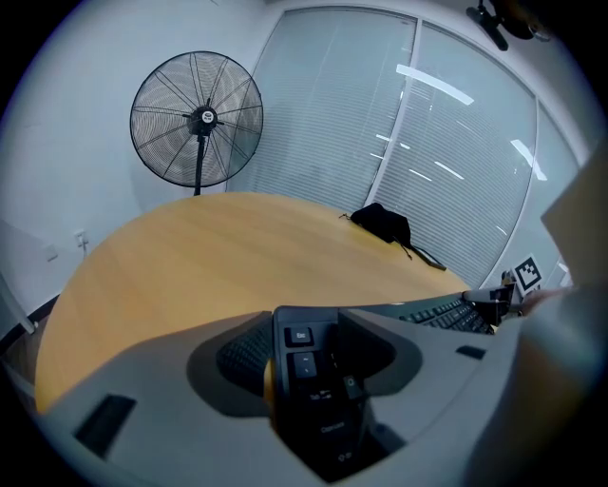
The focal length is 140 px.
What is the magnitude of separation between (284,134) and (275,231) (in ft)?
2.832

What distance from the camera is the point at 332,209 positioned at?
2.178 feet

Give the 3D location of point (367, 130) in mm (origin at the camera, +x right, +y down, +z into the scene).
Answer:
(347, -632, 643)

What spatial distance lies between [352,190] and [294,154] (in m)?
0.437

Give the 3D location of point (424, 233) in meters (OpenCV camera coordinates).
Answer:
(0.719, -0.060, 0.720)

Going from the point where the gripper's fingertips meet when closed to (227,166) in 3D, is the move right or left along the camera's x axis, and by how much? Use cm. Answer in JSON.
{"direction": "left", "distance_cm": 49.8}

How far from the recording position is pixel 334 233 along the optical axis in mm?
373

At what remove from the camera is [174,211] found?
22.1 cm

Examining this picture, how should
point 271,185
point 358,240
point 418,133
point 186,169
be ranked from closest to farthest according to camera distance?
point 358,240, point 418,133, point 186,169, point 271,185

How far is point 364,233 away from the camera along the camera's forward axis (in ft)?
1.561

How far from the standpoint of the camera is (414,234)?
743 millimetres

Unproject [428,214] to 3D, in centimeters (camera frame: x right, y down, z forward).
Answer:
(72.4, -17.0, 67.7)

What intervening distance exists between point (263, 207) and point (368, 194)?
63.8 cm

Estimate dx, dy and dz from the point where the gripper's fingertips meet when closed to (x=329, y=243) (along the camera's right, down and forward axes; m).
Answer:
(0.043, -0.052, 0.191)

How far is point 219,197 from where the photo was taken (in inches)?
14.76

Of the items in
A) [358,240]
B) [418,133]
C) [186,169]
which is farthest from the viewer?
[186,169]

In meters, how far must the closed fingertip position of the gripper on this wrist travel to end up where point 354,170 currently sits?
0.842

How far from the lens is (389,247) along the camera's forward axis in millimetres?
428

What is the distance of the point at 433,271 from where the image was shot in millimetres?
367

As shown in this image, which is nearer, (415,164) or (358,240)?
(358,240)

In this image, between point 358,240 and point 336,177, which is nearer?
point 358,240

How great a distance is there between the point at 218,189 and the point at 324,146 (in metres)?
0.882

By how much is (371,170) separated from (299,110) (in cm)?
59.0

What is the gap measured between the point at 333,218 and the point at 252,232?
354 millimetres

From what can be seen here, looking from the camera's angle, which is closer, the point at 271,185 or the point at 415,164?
the point at 415,164

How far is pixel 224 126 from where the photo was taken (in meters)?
0.638
